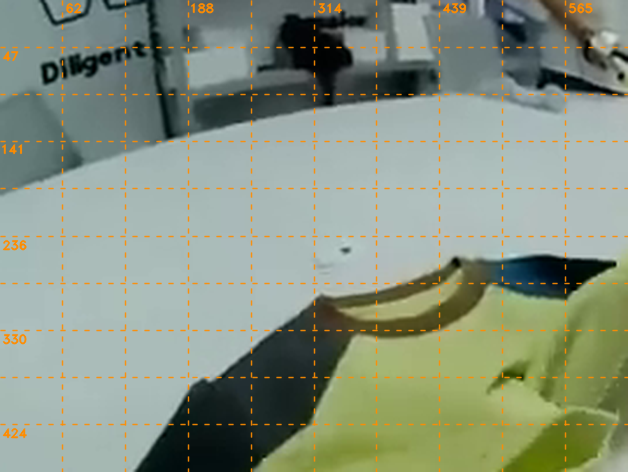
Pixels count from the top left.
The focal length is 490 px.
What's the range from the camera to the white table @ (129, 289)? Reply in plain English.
The distance from the camera to the white table @ (129, 289) is 0.423 m.

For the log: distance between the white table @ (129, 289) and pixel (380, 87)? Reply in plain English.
The real-world distance between the white table @ (129, 289) and pixel (380, 87) is approximately 2.457 m.

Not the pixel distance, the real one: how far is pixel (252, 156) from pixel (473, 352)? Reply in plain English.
The segment joining pixel (252, 156) and pixel (473, 352) has a length of 0.532 m.

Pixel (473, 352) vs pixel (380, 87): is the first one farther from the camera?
Nope.

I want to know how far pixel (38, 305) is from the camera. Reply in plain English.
The distance from the camera to pixel (38, 305) is 0.417 m.

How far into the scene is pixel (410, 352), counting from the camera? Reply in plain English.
In this image, the depth of pixel (410, 352) is roughly 0.302 m.

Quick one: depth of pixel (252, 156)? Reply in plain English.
Pixel (252, 156) is at a depth of 0.751 m.

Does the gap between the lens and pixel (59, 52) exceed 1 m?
Yep.

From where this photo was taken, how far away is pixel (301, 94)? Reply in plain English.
Relative to the camera, pixel (301, 94) sits at a depth of 2.349 m.

